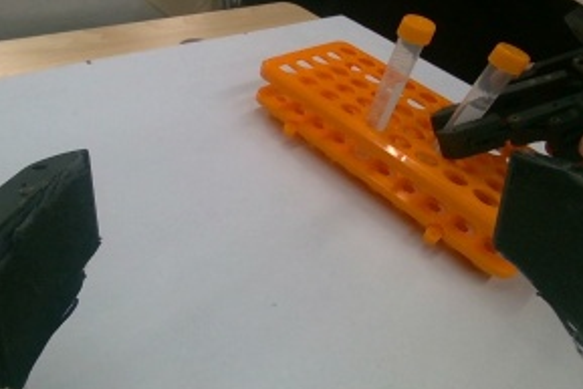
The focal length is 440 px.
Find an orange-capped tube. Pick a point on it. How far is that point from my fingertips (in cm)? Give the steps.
Where the fingertips would meet: pixel (288, 169), depth ~ 11.2 cm
Orange-capped tube: pixel (414, 31), depth ~ 26.9 cm
Forward = object depth - fingertip depth = 26.9 - 11.2 = 15.7 cm
Right of the fingertips ~ 9.2 cm
Down from the fingertips ~ -8.2 cm
Distance = sqrt(forward**2 + right**2 + down**2) = sqrt(15.7**2 + 9.2**2 + (-8.2)**2) = 20.0 cm
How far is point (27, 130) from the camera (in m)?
0.317
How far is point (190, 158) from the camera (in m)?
0.331
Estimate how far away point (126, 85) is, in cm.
38.9
